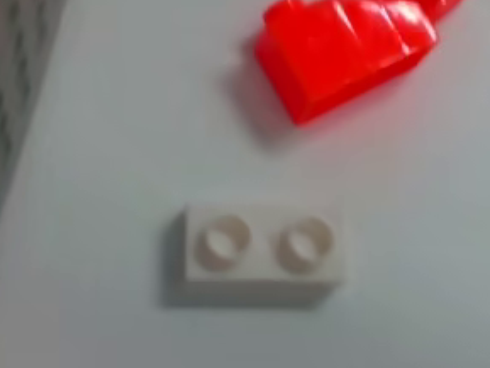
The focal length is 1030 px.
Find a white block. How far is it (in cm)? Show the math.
Pixel: (234, 243)
Edge pixels: (185, 241), (346, 246)
Size in the image = √((346 - 185)² + (246 - 241)²) = 161 px
True size ≈ 3.1 cm
Depth = focal length × true size / size in the image = 1030 × 3.1 / 161 = 19.8 cm
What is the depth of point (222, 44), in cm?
21.8
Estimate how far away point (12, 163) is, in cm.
19.5
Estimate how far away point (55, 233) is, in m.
0.201
